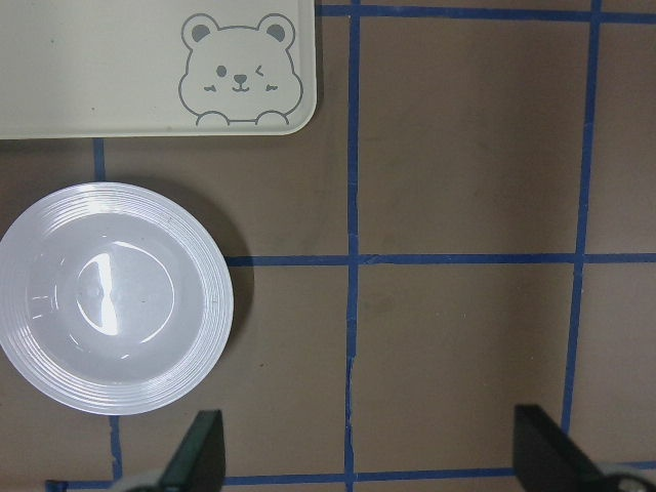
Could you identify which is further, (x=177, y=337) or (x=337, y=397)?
(x=337, y=397)

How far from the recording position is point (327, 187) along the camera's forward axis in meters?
0.472

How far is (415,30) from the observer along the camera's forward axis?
17.89 inches

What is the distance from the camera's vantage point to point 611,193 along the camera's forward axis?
0.490 metres

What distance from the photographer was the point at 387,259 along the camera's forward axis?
19.15 inches

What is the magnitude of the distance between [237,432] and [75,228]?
26.2cm

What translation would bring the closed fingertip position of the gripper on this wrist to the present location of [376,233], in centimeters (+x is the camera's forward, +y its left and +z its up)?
(32.2, -3.5, 7.1)

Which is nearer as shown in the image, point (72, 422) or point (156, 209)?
point (156, 209)

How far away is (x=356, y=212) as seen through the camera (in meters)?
0.477

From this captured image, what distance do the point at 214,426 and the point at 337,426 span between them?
40.1 centimetres

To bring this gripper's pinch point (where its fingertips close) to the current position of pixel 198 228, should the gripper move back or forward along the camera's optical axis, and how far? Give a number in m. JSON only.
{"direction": "forward", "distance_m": 0.277}

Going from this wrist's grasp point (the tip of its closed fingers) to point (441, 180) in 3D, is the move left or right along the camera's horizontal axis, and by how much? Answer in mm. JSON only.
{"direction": "right", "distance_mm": 99}

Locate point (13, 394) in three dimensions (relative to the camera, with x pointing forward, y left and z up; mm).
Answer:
(485, 324, -152)

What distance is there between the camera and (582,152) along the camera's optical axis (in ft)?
1.580

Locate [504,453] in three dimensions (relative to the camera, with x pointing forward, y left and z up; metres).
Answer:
(0.527, -0.193, -0.230)

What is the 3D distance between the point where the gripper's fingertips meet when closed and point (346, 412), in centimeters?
36.9

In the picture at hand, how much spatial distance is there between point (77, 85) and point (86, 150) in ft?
0.194

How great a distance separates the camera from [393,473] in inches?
20.58

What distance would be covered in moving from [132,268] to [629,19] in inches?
21.43

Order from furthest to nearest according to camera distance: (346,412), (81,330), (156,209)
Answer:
(346,412)
(81,330)
(156,209)

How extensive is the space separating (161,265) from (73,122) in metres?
0.157

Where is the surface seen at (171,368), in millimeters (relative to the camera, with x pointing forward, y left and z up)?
(469, 156, -121)

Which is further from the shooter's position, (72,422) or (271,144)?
(72,422)

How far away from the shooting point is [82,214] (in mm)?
436

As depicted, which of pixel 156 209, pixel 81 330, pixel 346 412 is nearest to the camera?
pixel 156 209

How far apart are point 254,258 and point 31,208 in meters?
0.204

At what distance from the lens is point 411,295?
0.494 m
